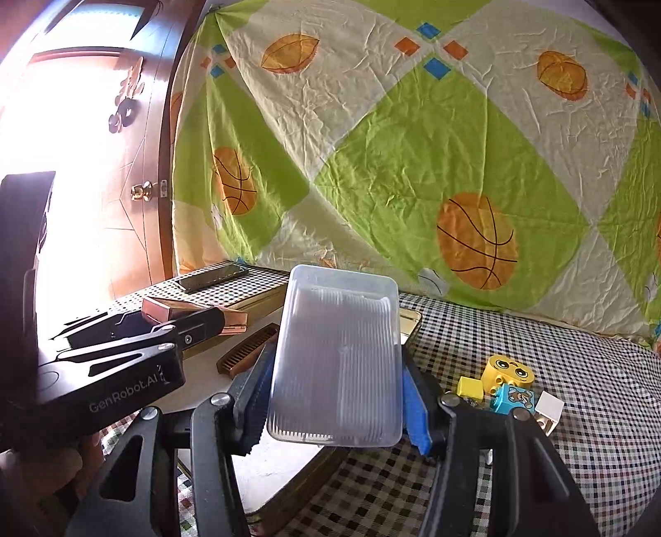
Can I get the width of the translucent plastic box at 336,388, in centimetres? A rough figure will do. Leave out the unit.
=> 5
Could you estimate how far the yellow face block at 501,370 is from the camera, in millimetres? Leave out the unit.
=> 217
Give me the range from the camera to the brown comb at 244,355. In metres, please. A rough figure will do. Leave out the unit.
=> 0.25
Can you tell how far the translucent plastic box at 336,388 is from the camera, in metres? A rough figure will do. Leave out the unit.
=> 0.09
